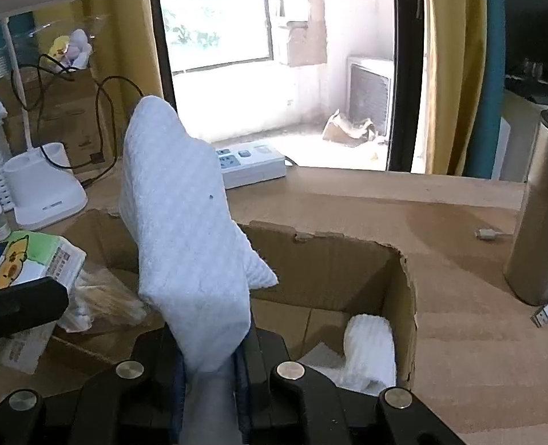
Say the depth of the cardboard box at (326, 269).
around 10.1 inches

What depth does the camera see the spot at (204, 68) at?
around 84.7 inches

Is the spot at (306, 275) nearer the camera than the spot at (464, 250) is? Reply YES or NO.
YES

What depth does the camera see the spot at (298, 315) at?
around 10.8 inches

Straight-line distance, the spot at (204, 68) to the cardboard box at (326, 269)?
around 87.5 inches

hey which is further back, the spot at (5, 104) or the spot at (488, 301)
the spot at (5, 104)

What's the z-distance of the spot at (44, 289) from the camera?
around 4.6 inches

